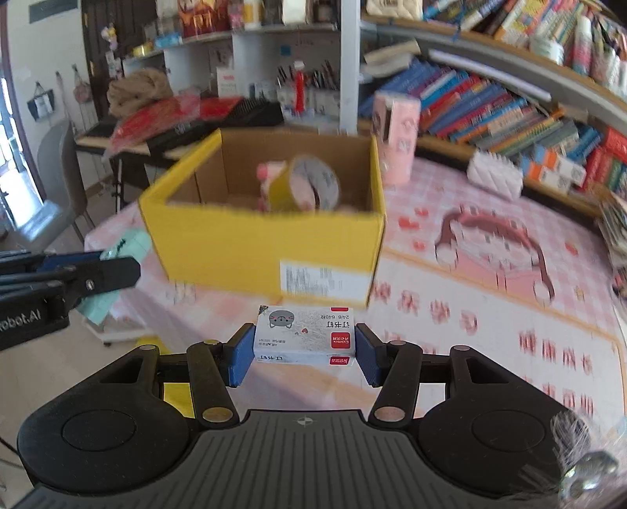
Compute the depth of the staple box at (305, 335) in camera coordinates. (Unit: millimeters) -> approximately 131 mm
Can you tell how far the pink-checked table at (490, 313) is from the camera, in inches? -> approximately 11.5 in
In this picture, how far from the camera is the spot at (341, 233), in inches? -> approximately 9.5 in
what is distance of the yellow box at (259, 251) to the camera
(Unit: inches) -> approximately 10.6 in
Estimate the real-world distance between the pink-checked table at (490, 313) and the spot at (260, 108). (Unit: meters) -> approximately 0.744 m
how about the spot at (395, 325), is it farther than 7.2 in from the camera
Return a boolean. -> true
